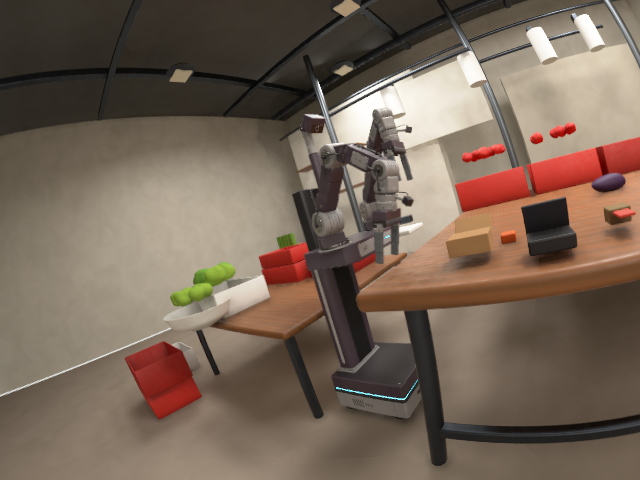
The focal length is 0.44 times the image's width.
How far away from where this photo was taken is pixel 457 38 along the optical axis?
4.255m

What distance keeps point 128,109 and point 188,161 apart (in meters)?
1.770

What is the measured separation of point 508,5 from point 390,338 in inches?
228.62

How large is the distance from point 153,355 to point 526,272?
2647mm

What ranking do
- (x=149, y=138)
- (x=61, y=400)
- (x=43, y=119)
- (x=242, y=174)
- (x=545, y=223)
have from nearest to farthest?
(x=545, y=223), (x=61, y=400), (x=43, y=119), (x=149, y=138), (x=242, y=174)

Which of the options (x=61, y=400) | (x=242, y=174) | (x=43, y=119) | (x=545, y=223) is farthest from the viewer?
(x=242, y=174)

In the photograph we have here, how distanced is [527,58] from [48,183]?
29.843 ft

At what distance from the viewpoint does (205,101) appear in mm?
5151

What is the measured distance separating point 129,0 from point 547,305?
5.189m

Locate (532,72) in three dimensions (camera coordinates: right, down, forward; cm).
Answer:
(348.3, -274.5, 303.9)

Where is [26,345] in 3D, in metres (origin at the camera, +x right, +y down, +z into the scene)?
(-4.723, 1.698, 2.441)

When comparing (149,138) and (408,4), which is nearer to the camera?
(408,4)

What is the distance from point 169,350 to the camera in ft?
6.751

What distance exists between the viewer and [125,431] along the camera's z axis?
1.369m

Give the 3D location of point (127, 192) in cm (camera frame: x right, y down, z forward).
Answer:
(-361.1, -89.1, 432.0)

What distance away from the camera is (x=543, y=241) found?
1.520ft

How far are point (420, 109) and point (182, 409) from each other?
5.305 metres

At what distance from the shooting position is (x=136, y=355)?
1.913m

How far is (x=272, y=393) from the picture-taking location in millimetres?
1734

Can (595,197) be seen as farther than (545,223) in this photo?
Yes

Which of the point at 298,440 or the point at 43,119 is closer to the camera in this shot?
the point at 298,440

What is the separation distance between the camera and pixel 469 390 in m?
1.158

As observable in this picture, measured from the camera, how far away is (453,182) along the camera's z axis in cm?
461.0
